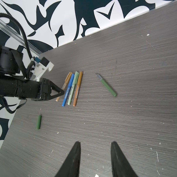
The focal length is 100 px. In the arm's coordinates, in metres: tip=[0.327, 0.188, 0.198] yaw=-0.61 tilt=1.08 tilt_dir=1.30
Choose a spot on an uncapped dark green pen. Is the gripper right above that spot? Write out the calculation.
Uncapped dark green pen: at (108, 87)
Where the gripper would land: (136, 147)
Offset right in the picture ≈ -0.054 m
Offset up in the picture ≈ 0.162 m
Picture right, in the arm's axes = (cos(yaw), sin(yaw)) = (cos(-0.61), sin(-0.61)) = (0.820, -0.573)
Picture up, in the arm's axes = (-sin(yaw), cos(yaw)) = (0.573, 0.820)
Move = offset right × picture right + offset up × picture up = -0.054 × (0.820, -0.573) + 0.162 × (0.573, 0.820) = (0.049, 0.164) m
New position = tip + move = (0.327, 0.188) + (0.049, 0.164) = (0.376, 0.352) m
Length of the move = √(0.049² + 0.164²) = 0.171 m
Lined up (within 0.02 m)? 0.171 ≥ 0.02, so no
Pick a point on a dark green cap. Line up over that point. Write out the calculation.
Dark green cap: at (39, 122)
Where the gripper would land: (136, 147)
Offset right in the picture ≈ -0.390 m
Offset up in the picture ≈ 0.097 m
Picture right, in the arm's axes = (cos(yaw), sin(yaw)) = (cos(-0.61), sin(-0.61)) = (0.820, -0.573)
Picture up, in the arm's axes = (-sin(yaw), cos(yaw)) = (0.573, 0.820)
Move = offset right × picture right + offset up × picture up = -0.390 × (0.820, -0.573) + 0.097 × (0.573, 0.820) = (-0.264, 0.303) m
New position = tip + move = (0.327, 0.188) + (-0.264, 0.303) = (0.063, 0.491) m
Length of the move = √((-0.264)² + 0.303²) = 0.402 m
Lined up already (within 0.02 m)? 0.402 ≥ 0.02, so no
